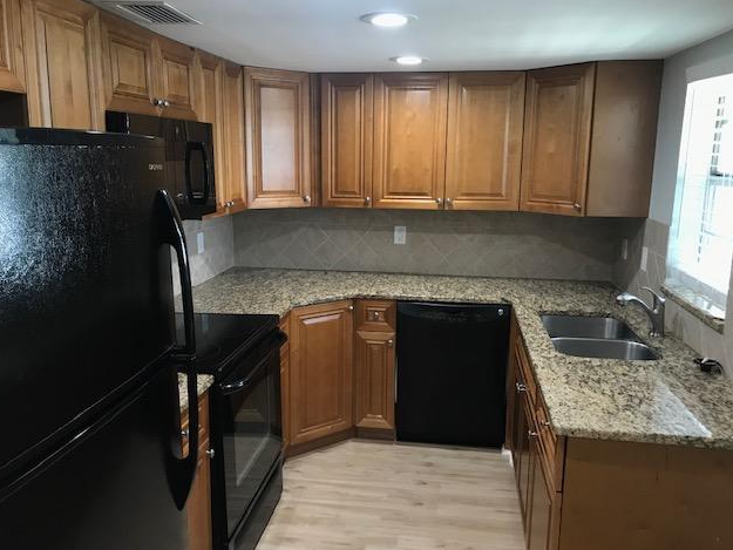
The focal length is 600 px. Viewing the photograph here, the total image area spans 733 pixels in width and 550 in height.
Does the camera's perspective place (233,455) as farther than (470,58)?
No

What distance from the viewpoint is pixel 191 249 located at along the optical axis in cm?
340

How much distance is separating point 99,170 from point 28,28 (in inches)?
32.2

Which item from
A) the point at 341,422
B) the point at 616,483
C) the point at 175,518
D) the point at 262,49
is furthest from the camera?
the point at 341,422

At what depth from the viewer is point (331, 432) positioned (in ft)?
11.4

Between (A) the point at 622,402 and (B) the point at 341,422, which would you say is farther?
(B) the point at 341,422

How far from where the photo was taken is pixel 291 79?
3.43 meters

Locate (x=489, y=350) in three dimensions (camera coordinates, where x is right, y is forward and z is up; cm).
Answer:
(68, 334, -41)

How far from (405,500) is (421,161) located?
1860mm

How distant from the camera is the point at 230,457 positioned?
226 centimetres

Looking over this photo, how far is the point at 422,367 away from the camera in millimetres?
3419

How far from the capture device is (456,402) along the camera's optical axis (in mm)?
3429

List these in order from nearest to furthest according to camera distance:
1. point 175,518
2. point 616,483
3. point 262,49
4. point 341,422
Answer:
point 175,518 < point 616,483 < point 262,49 < point 341,422

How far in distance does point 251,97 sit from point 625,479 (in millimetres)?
2615

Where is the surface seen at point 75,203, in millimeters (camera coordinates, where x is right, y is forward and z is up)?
(-507, 1051, 125)

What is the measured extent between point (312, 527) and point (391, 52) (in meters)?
2.24

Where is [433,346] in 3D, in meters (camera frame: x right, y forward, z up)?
(0.37, 3.38, -0.40)

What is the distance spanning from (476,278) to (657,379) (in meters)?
1.79

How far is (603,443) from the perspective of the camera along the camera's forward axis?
5.85 ft

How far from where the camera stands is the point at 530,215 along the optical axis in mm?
3805

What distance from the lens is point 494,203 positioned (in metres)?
3.53

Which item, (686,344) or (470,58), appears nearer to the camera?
(686,344)

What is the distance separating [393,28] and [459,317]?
161 centimetres
